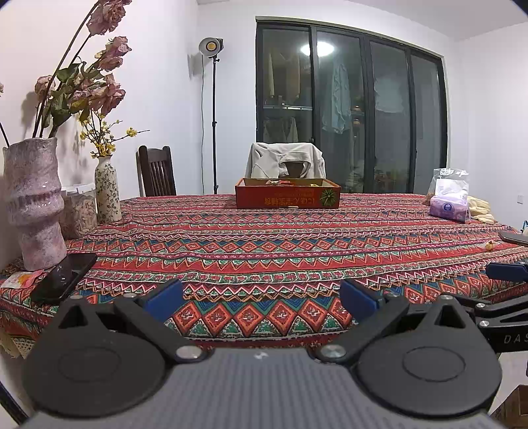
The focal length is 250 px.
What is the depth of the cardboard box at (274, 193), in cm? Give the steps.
Actual size ≈ 32.3 cm
Edges: (235, 193), (340, 193)
Size in the image = 340 − 235 = 105 px
Depth = focal length × actual size ÷ size in the image = 250 × 32.3 ÷ 105 = 76.9 cm
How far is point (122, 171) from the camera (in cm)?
89.0
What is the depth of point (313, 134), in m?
2.290
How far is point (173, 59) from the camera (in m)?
1.348
